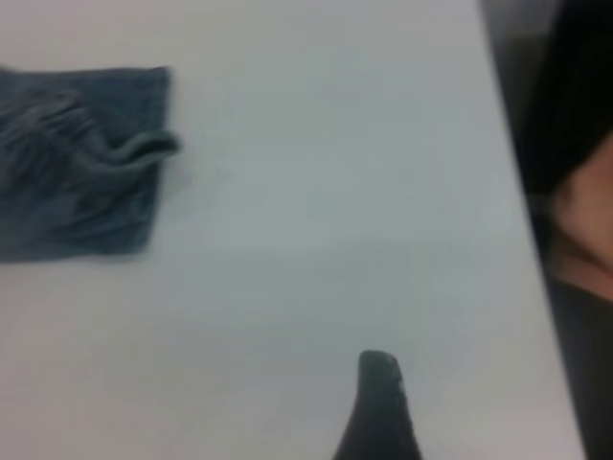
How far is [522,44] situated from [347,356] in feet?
2.520

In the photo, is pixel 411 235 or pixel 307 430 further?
pixel 411 235

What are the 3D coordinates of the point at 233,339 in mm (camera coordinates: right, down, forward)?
(-51, 79, 440)

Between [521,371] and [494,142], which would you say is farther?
[494,142]

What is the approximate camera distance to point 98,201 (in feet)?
1.599

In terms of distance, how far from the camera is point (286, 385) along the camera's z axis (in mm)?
421

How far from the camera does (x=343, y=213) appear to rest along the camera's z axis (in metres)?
0.503

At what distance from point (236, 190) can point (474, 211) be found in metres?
0.209

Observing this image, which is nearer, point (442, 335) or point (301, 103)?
point (442, 335)

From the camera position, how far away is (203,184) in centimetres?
52.0

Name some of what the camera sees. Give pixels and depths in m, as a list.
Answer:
- pants (78, 163): 0.448 m

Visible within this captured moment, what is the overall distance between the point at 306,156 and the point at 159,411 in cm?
25.5

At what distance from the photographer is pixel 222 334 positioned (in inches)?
17.40

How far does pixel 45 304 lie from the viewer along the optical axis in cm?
45.7

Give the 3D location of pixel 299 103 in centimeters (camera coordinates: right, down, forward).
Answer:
(-0.2, -13.1, 57.5)

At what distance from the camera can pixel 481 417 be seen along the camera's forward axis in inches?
16.16

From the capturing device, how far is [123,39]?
0.633 meters

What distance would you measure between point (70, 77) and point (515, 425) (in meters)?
0.514
